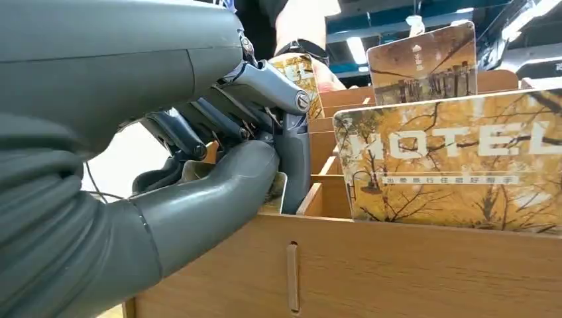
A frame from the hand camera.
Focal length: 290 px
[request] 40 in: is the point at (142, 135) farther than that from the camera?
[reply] No.
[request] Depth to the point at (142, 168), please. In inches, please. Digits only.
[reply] 24.5
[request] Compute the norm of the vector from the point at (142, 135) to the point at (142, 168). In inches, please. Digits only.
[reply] 2.9
